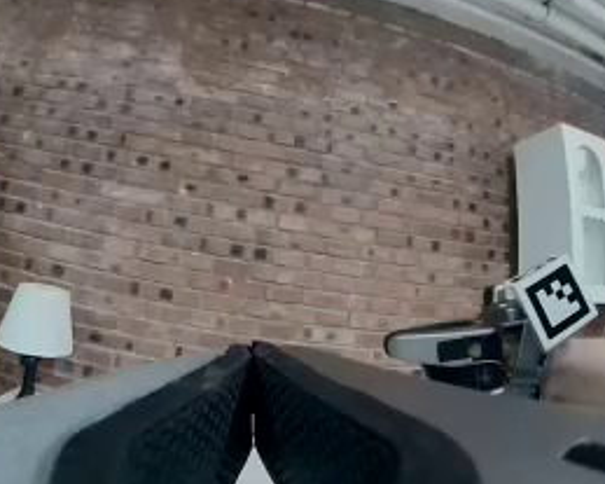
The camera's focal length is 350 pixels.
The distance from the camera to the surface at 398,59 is 54.3 inches.
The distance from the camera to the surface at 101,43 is 41.1 inches.
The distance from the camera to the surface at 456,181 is 54.9 inches.
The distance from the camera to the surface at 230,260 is 44.6 inches.
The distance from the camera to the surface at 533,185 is 51.6 inches.
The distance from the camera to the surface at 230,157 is 45.4 inches.
